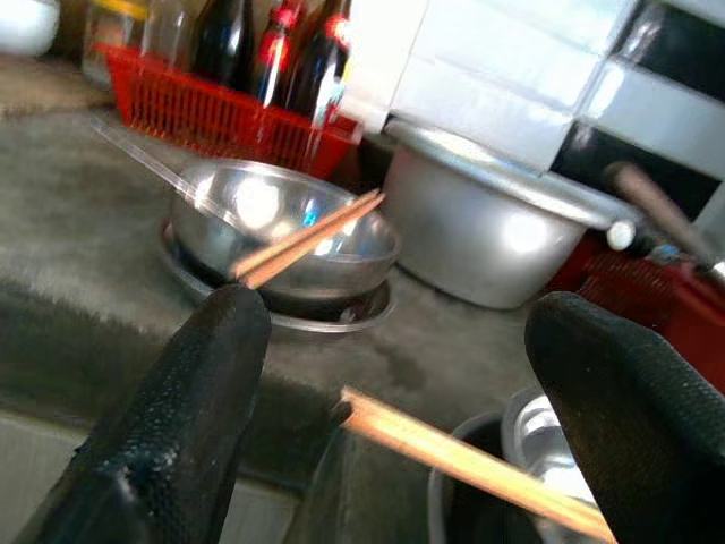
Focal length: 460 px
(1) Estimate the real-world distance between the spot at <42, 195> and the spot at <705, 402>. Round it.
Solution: 0.39 metres
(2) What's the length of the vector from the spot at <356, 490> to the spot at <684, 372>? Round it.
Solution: 0.17 metres
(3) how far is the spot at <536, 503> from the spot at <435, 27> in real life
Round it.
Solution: 0.68 metres
